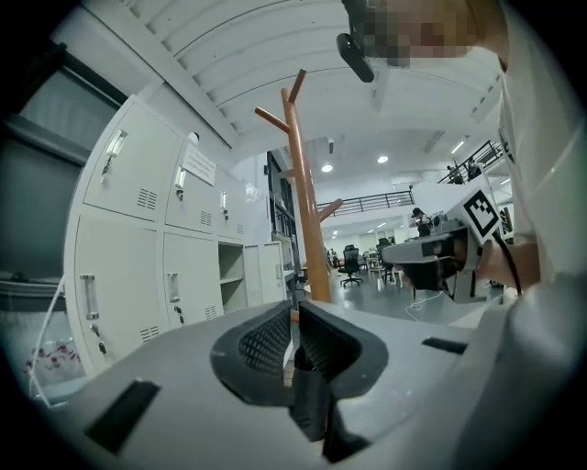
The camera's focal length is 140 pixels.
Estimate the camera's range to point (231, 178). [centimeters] 85.5 centimeters.
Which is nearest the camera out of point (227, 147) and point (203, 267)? Point (203, 267).
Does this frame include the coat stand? Yes.
